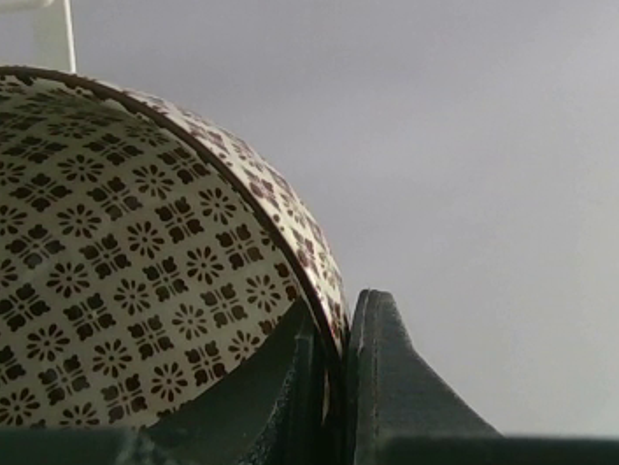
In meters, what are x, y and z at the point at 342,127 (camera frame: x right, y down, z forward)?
(0.024, -0.075, 0.490)

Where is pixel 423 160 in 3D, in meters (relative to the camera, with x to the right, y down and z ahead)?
(0.086, -0.054, 0.509)

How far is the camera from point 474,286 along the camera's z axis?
573 millimetres

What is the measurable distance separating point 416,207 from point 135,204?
14.99 inches

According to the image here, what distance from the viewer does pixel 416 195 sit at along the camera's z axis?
1.720 ft

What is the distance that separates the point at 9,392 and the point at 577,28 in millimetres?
430

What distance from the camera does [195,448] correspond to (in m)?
0.071

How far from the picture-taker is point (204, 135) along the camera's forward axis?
0.128 m

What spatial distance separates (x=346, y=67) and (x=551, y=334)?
1.033 ft

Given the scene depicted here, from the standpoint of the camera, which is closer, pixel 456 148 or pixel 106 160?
pixel 106 160

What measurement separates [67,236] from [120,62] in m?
0.302

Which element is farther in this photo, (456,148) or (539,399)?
(539,399)

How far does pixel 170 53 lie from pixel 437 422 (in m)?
0.411

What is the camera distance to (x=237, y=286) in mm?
170

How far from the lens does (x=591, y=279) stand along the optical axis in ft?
1.905

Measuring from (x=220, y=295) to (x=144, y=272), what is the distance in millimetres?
20

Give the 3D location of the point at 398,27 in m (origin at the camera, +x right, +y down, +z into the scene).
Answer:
(0.061, -0.138, 0.458)

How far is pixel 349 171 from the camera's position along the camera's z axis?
0.509 m

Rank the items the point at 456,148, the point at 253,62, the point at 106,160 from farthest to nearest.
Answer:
the point at 456,148, the point at 253,62, the point at 106,160

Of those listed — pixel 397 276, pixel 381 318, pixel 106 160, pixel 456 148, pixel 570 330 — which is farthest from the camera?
pixel 570 330

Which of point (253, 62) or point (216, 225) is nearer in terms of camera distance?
point (216, 225)

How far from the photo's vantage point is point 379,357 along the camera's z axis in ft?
0.336

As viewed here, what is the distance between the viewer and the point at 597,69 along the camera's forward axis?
48.2 centimetres
